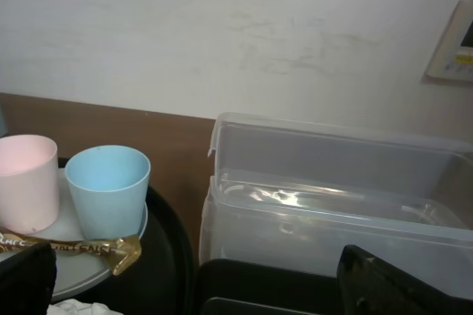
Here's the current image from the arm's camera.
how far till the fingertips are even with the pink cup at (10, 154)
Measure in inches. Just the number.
7.9
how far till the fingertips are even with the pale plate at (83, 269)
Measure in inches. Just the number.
5.2
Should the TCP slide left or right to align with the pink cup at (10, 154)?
left
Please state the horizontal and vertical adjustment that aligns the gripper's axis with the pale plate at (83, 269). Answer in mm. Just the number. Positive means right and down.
(-106, 146)
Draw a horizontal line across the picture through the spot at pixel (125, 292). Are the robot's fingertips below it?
no
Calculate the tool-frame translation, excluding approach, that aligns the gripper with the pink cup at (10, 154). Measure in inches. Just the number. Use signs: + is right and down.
(-7.6, 2.3)
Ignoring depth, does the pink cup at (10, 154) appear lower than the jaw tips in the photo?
no
